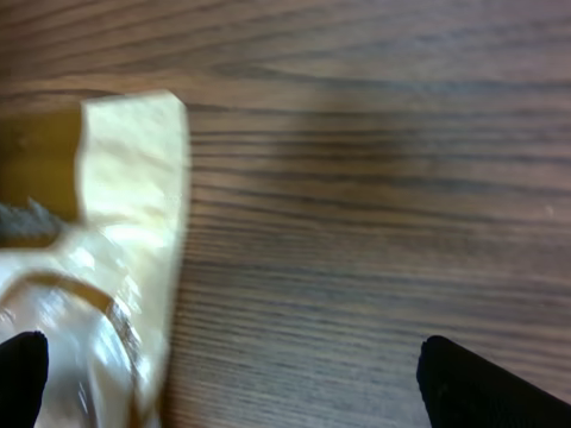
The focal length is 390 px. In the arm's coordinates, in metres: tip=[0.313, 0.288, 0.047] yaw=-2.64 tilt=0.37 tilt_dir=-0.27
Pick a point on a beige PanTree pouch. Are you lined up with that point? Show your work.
Beige PanTree pouch: at (68, 272)
Spot straight below the gripper: (275, 280)
Error right in the picture ≈ -0.091 m
Error up in the picture ≈ -0.005 m, after correcting for the viewing angle (in raw pixels, the point is above the landing spot)
Picture right, in the arm's axes = (cos(yaw), sin(yaw)) = (cos(-2.64), sin(-2.64)) = (-0.877, -0.481)
Picture up, in the arm's axes = (-sin(yaw), cos(yaw)) = (0.481, -0.877)
Move = error right * picture right + error up * picture up = -0.091 * (-0.877, -0.481) + (-0.005) * (0.481, -0.877) = (0.077, 0.048) m
Target = tip + move = (0.313, 0.288) + (0.077, 0.048) = (0.390, 0.336) m
Length of the move = sqrt(0.077^2 + 0.048^2) = 0.091 m
Lined up (within 0.02 m)? 0.091 >= 0.02, so no
